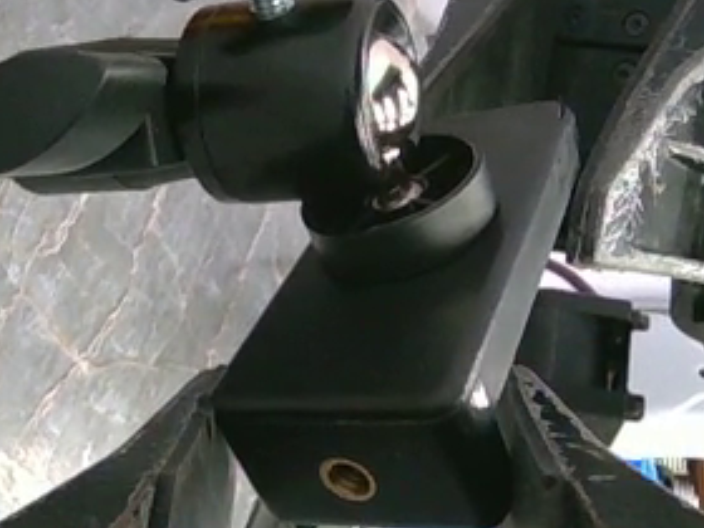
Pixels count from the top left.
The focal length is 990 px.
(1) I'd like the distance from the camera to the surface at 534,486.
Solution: About 10.3 centimetres from the camera.
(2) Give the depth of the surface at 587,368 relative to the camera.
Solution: It's about 47.3 centimetres away.
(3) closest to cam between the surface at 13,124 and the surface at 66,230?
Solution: The surface at 13,124 is nearer.
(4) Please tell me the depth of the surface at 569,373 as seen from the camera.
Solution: 47.1 centimetres from the camera.
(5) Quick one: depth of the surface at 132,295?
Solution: Close to 36.9 centimetres.
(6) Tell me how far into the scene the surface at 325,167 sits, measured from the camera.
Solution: Around 12.6 centimetres.
